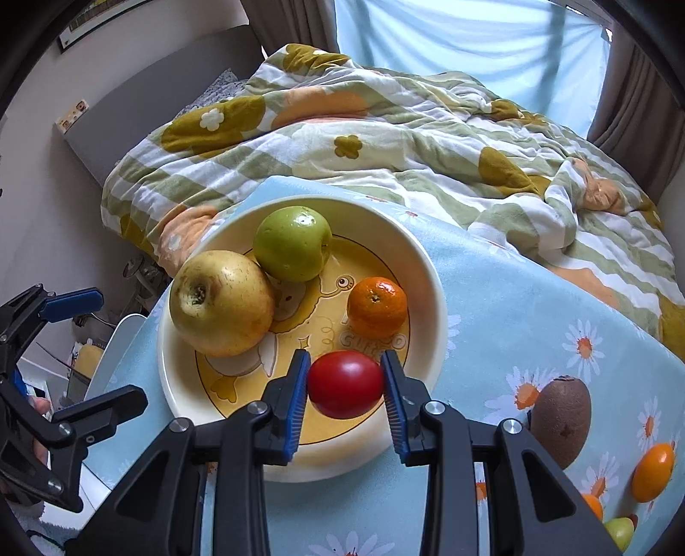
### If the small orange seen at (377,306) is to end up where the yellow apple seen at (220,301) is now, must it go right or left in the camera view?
Left.

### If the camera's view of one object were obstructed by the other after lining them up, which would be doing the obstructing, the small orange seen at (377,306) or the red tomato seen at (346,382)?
The red tomato.

